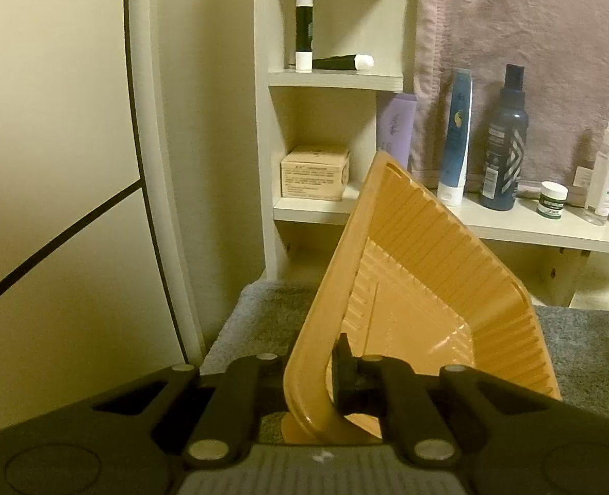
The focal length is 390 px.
How far is the blue tube at (456, 142) from where the picture was taken?
=> About 13.8 in.
What's the z-distance of the dark spray bottle at (505, 147) from the camera?
=> About 13.3 in.
Please tell me the depth of the hanging mauve towel at (564, 49) as seen from the camera.
=> About 11.9 in.
For this image, is the camera closer to the white shelf at (539, 229) or not, when compared with the surface at (171, 194)? Answer yes or no.
=> Yes.
Let me know the depth of the grey towel at (585, 348).
=> About 12.3 in.
